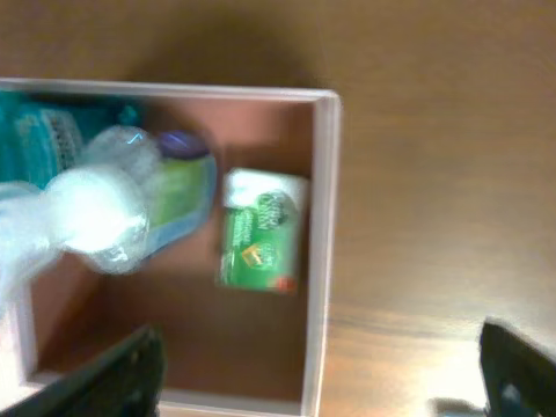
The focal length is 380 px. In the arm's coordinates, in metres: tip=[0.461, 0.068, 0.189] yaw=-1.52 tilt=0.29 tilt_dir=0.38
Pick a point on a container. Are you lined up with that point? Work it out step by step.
Container: at (244, 336)
Going straight down, the gripper lands at: (338, 211)
Offset right in the image ~ -0.074 m
Offset up in the image ~ -0.104 m
Image right, in the arm's axes = (cos(yaw), sin(yaw)) = (cos(-1.52), sin(-1.52)) = (0.051, -0.999)
Image up, in the arm's axes = (-sin(yaw), cos(yaw)) = (0.999, 0.051)
Move = offset right * image right + offset up * image up = -0.074 * (0.051, -0.999) + (-0.104) * (0.999, 0.051) = (-0.108, 0.069) m
Goal = tip + move = (0.461, 0.068) + (-0.108, 0.069) = (0.353, 0.137) m
Length of the move = sqrt((-0.108)**2 + 0.069**2) = 0.128 m
Lined up (within 0.02 m)? 0.128 >= 0.02, so no
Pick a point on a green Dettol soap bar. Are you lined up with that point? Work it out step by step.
Green Dettol soap bar: at (263, 195)
Going straight down, the gripper lands at: (338, 211)
Offset right in the image ~ -0.052 m
Offset up in the image ~ 0.016 m
Image right, in the arm's axes = (cos(yaw), sin(yaw)) = (cos(-1.52), sin(-1.52)) = (0.051, -0.999)
Image up, in the arm's axes = (-sin(yaw), cos(yaw)) = (0.999, 0.051)
Move = offset right * image right + offset up * image up = -0.052 * (0.051, -0.999) + 0.016 * (0.999, 0.051) = (0.013, 0.053) m
Goal = tip + move = (0.461, 0.068) + (0.013, 0.053) = (0.474, 0.121) m
Length of the move = sqrt(0.013**2 + 0.053**2) = 0.055 m
Lined up (within 0.02 m)? 0.055 >= 0.02, so no
